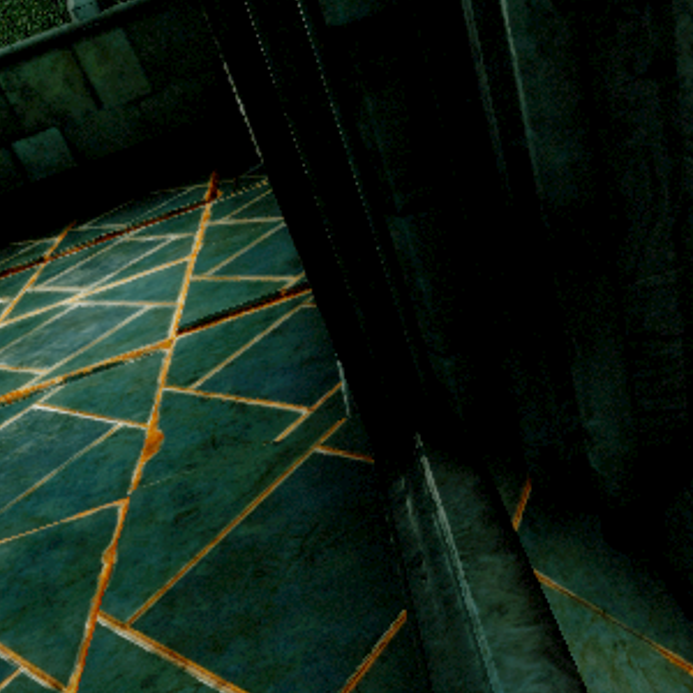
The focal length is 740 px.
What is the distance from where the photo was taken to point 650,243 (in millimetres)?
930

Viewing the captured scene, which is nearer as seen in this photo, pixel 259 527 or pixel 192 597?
pixel 192 597

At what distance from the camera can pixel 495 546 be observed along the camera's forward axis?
1.21 meters

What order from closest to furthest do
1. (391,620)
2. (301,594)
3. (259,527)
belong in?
(391,620)
(301,594)
(259,527)

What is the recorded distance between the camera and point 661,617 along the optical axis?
0.98m

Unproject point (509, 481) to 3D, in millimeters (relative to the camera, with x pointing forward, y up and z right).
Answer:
(1353, -260, 308)

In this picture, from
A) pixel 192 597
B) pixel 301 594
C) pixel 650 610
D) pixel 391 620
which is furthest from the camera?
pixel 192 597

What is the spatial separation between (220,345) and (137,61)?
3.55m

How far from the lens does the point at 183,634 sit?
4.82ft

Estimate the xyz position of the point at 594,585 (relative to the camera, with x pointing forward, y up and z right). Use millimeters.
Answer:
(1074, -369, 380)

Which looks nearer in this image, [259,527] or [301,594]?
[301,594]

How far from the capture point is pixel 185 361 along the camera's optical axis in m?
2.81

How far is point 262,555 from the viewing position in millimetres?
1607

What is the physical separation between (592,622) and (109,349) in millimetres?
2589

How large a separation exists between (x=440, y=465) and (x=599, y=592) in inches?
18.2

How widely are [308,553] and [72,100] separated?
5.02 metres

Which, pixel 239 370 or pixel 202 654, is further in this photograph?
pixel 239 370

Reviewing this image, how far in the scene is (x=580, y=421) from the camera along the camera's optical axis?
3.46 feet

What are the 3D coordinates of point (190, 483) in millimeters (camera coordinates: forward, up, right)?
(1974, -380, -415)

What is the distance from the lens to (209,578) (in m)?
1.60

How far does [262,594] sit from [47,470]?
1255 mm

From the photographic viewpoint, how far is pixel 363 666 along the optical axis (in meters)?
1.24

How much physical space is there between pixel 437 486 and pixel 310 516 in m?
0.39
